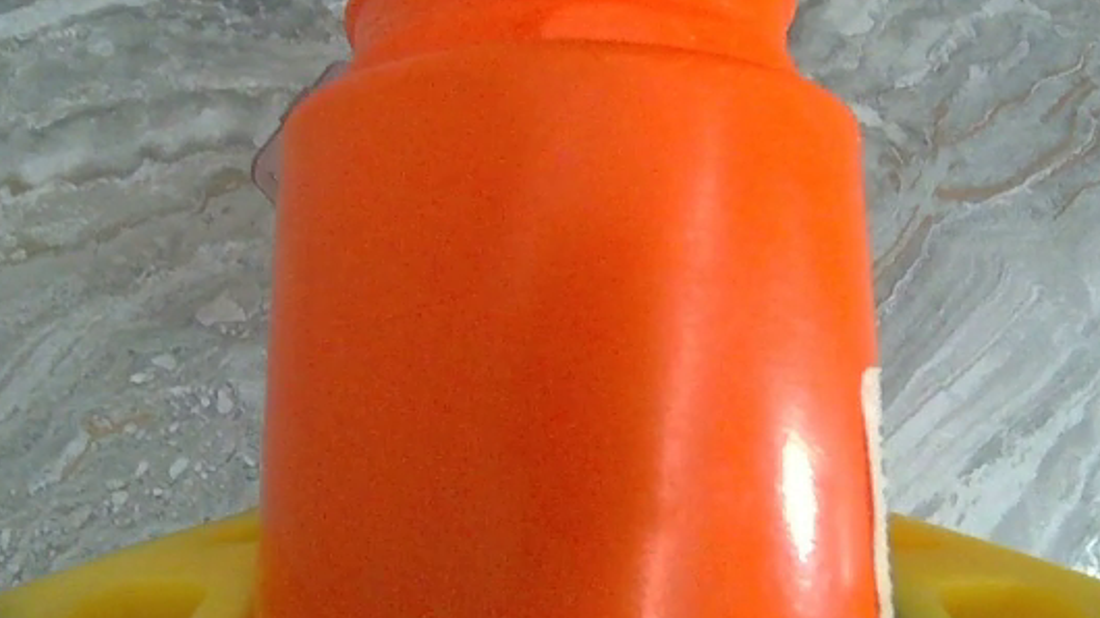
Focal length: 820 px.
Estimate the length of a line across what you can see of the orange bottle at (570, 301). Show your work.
True size ~ 4.9 cm
Edges: (275, 301), (870, 301)
Size in the image = 870 - 275 = 595 px
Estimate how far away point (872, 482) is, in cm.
6.4
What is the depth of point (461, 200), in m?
0.06
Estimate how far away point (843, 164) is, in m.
0.07
